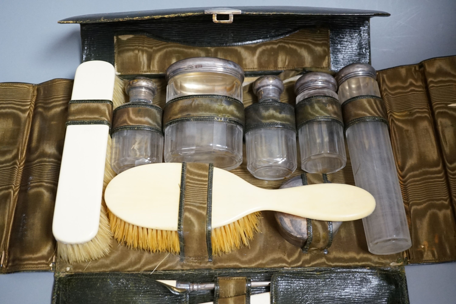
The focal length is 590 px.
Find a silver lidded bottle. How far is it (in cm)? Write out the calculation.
Pixel: (374, 159)
Edge pixels: (353, 64), (393, 252)
Apparent size = √((393 − 353)² + (252 − 64)²) = 192 px
Physical size ≈ 16.8 cm
Distance from the camera = focal length × physical size ÷ apparent size = 590 × 16.8 ÷ 192 = 51.6 cm
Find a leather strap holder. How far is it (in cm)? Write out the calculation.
Pixel: (195, 212)
Edge pixels: (194, 260), (196, 163)
Apparent size = √((196 − 194)² + (260 − 163)²) = 97 px
Physical size ≈ 8.2 cm
Distance from the camera = focal length × physical size ÷ apparent size = 590 × 8.2 ÷ 97 = 49.9 cm
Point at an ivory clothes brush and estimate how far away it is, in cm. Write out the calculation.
Pixel: (225, 201)
Edge pixels: (108, 206), (374, 201)
Apparent size = √((374 − 108)² + (206 − 201)²) = 266 px
Physical size ≈ 22.5 cm
Distance from the camera = focal length × physical size ÷ apparent size = 590 × 22.5 ÷ 266 = 49.9 cm
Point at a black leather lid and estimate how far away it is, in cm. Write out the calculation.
Pixel: (202, 11)
Edge pixels: (60, 20), (386, 13)
Apparent size = √((386 − 60)² + (20 − 13)²) = 326 px
Physical size ≈ 30.4 cm
Distance from the camera = focal length × physical size ÷ apparent size = 590 × 30.4 ÷ 326 = 55.0 cm
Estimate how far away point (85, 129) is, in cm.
52.3
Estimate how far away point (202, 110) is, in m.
0.520
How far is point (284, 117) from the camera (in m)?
0.533
